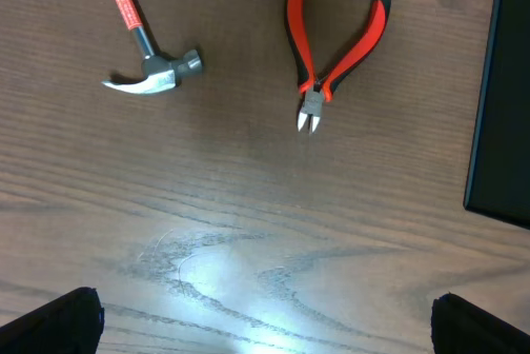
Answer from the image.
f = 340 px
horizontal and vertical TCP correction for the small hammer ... 68 mm to the left; 43 mm up
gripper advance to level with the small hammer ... 165 mm
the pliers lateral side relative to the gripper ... right
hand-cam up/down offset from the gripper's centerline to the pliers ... 30 mm up
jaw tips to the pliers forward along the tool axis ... 173 mm
